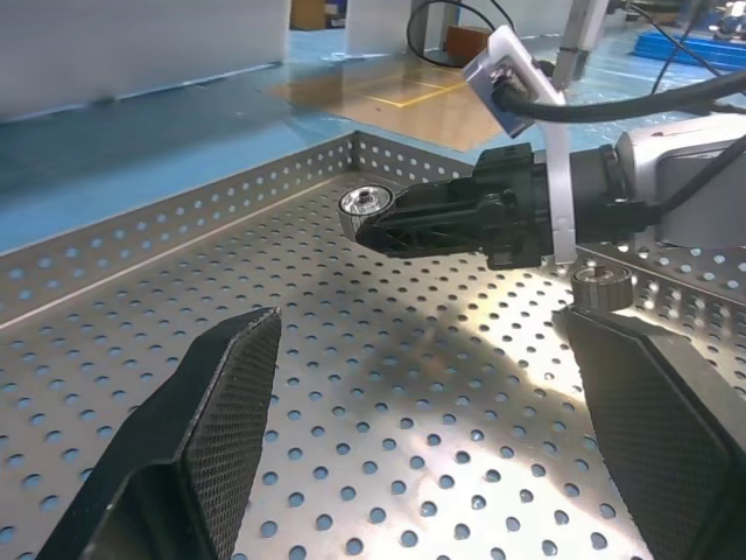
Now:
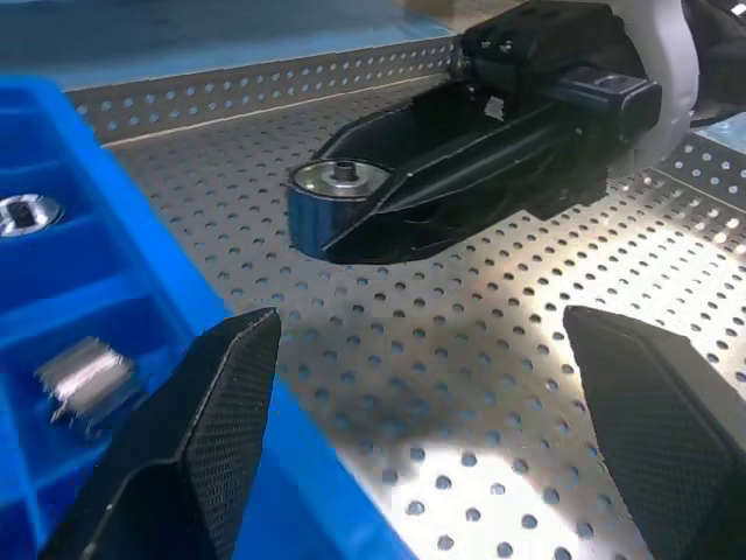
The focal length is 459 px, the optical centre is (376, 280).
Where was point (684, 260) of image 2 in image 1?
hidden
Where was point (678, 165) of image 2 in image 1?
[624, 243]
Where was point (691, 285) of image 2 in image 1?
hidden
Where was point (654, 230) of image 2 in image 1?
hidden
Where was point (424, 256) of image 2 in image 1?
moved
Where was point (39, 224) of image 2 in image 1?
out of view
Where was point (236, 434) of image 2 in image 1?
on the gripper
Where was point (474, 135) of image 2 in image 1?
moved
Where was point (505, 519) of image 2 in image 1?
out of view
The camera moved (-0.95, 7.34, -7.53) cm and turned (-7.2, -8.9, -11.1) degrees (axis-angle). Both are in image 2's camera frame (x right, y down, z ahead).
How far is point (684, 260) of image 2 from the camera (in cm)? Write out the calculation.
Match in image 1: hidden, so can't triangulate
Estimated depth: about 31.8 cm
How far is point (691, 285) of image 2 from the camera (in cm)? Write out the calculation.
Match in image 1: hidden, so can't triangulate
Estimated depth: about 29.8 cm
